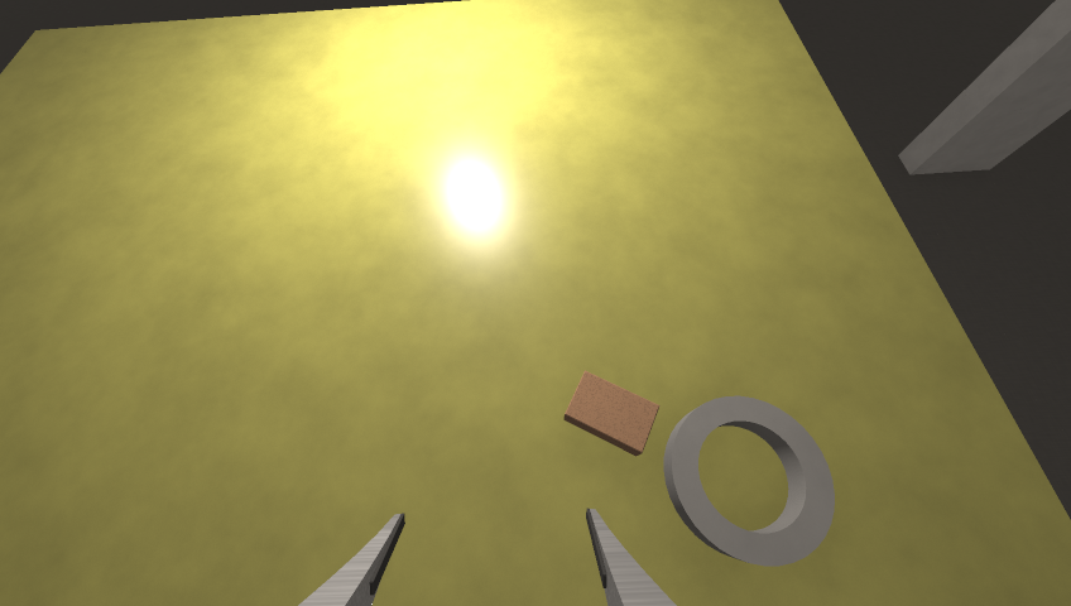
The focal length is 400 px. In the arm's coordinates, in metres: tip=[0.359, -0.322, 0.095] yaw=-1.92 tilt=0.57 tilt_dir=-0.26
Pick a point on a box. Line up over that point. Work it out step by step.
Box: pixel (611, 413)
Spot straight below the gripper: (524, 506)
Error right in the image: about 0.070 m
Error up in the image: about 0.064 m
Image right, in the arm's axes = (cos(yaw), sin(yaw)) = (cos(-1.92), sin(-1.92)) = (-0.342, -0.940)
Image up, in the arm's axes = (-sin(yaw), cos(yaw)) = (0.940, -0.342)
Move = error right * image right + error up * image up = 0.070 * (-0.342, -0.940) + 0.064 * (0.940, -0.342) = (0.036, -0.088) m
Target = tip + move = (0.359, -0.322) + (0.036, -0.088) = (0.395, -0.410) m
Distance to move = sqrt(0.036^2 + (-0.088)^2) = 0.095 m
Lined up to begin with (within 0.02 m)? 0.095 >= 0.02, so no
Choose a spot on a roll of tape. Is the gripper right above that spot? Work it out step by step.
Roll of tape: pixel (798, 466)
Spot straight below the gripper: (524, 506)
Error right in the image: about 0.206 m
Error up in the image: about 0.022 m
Image right, in the arm's axes = (cos(yaw), sin(yaw)) = (cos(-1.92), sin(-1.92)) = (-0.342, -0.940)
Image up, in the arm's axes = (-sin(yaw), cos(yaw)) = (0.940, -0.342)
Move = error right * image right + error up * image up = 0.206 * (-0.342, -0.940) + 0.022 * (0.940, -0.342) = (-0.050, -0.201) m
Target = tip + move = (0.359, -0.322) + (-0.050, -0.201) = (0.309, -0.523) m
Distance to move = sqrt((-0.050)^2 + (-0.201)^2) = 0.207 m
Lined up (within 0.02 m)? 0.207 >= 0.02, so no
